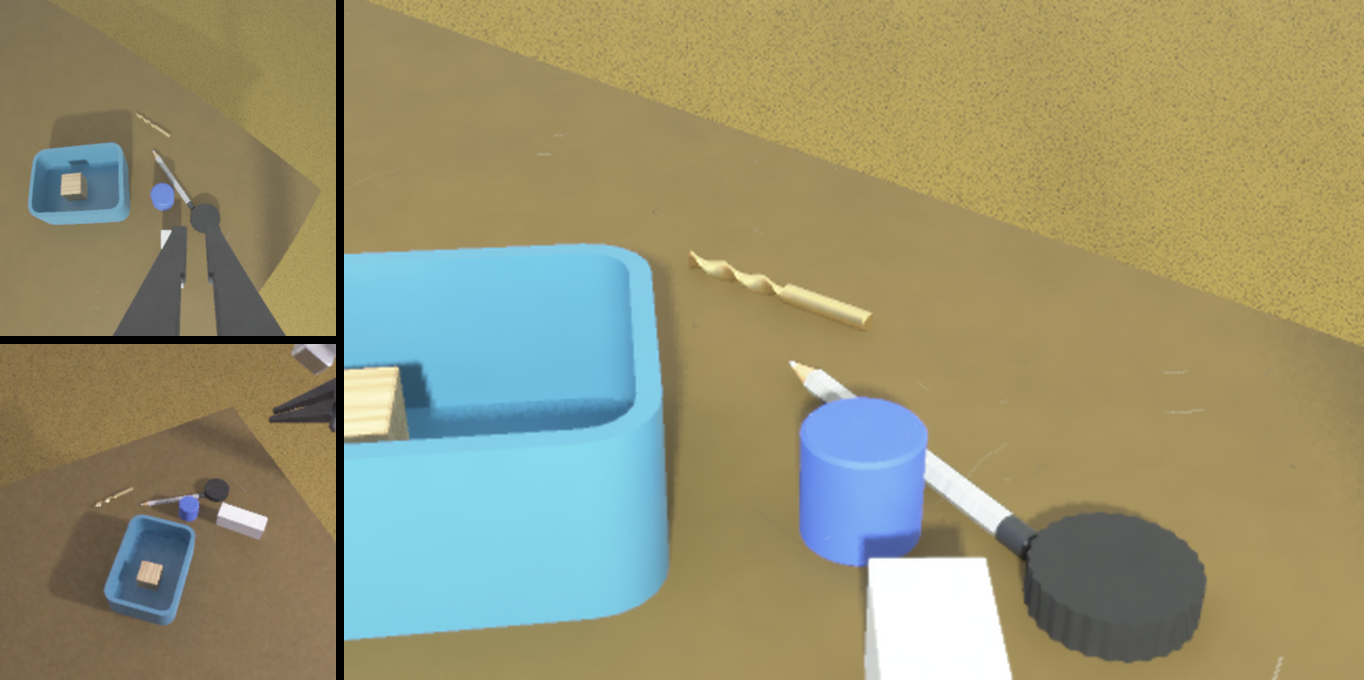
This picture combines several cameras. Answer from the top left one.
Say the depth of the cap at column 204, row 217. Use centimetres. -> About 41.9 centimetres.
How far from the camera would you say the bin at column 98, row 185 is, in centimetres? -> Somewhere near 45.9 centimetres.
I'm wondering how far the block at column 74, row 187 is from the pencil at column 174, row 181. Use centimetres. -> approx 18.9 centimetres
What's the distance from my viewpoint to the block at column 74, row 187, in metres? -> Depth: 0.415 metres.
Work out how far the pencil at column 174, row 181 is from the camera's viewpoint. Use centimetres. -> Around 45.4 centimetres.
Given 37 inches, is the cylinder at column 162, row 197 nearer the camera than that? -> yes
